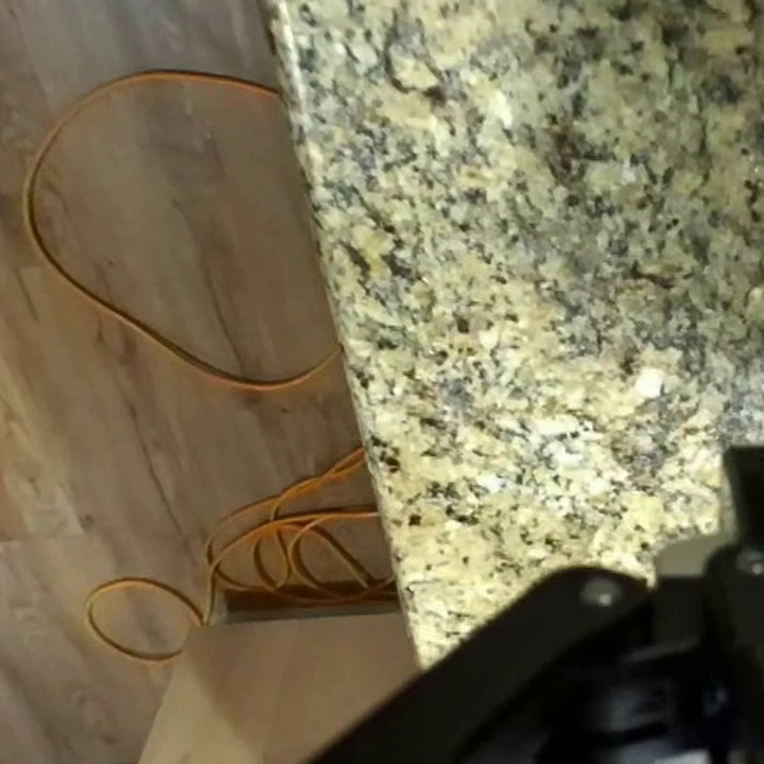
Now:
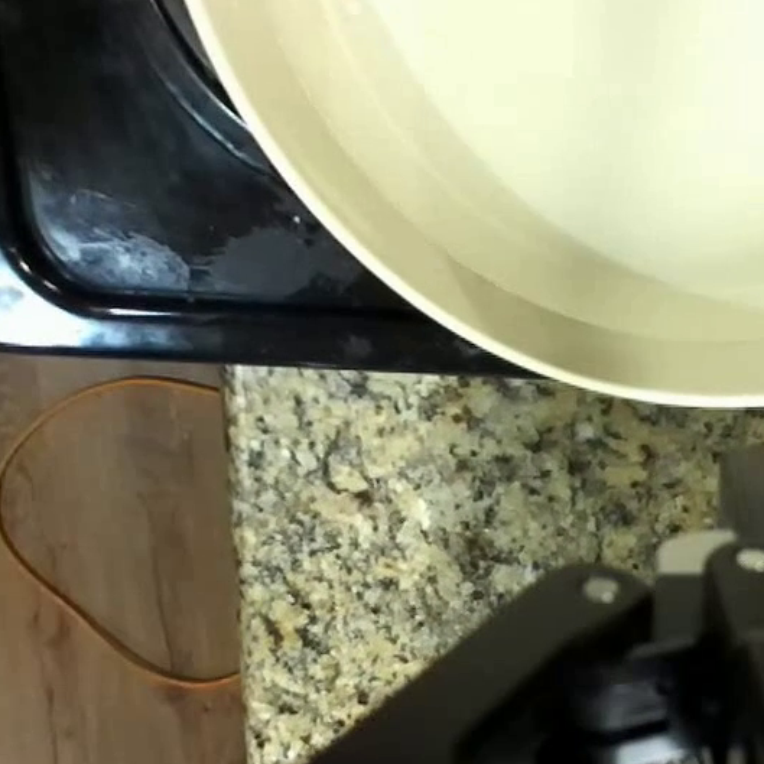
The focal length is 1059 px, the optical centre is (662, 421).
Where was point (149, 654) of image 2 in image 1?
[218, 362]
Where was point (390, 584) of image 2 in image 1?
[477, 196]
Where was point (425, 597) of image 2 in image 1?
[516, 207]
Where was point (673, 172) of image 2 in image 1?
out of view
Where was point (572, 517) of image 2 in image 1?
[670, 98]
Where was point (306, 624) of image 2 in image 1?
[393, 250]
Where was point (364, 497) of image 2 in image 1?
[435, 95]
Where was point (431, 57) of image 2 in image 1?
out of view
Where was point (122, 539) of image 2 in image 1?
[166, 249]
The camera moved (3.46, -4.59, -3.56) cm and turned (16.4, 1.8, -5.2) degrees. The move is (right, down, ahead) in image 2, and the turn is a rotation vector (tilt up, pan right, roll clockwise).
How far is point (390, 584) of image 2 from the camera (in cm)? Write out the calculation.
Match in image 1: (477, 196)
Lens distortion: small
Without the rotation = (477, 196) rotated by (-16.4, -1.8, 5.2) degrees = (454, 485)
Disparity in y = 485 − 584 = -99 px
Pixels from centre = 485 − 421 = 64 px
Depth = (focal length × move down − pixels from centre × move ahead) / disparity = (1059 × (-4.59) − 64 × (-3.56)) / (-99) = (-4860.81 − (-227.84)) / (-99) = -4632.97 / (-99) = 46.8 cm
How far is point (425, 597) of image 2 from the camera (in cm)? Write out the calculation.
Match in image 1: (516, 207)
Lens distortion: small
Without the rotation = (516, 207) rotated by (-16.4, -1.8, 5.2) degrees = (491, 499)
Disparity in y = 499 − 597 = -98 px
Pixels from centre = 499 − 421 = 78 px
Depth = (focal length × move down − pixels from centre × move ahead) / disparity = (1059 × (-4.59) − 78 × (-3.56)) / (-98) = (-4860.81 − (-277.68)) / (-98) = -4583.13 / (-98) = 46.8 cm
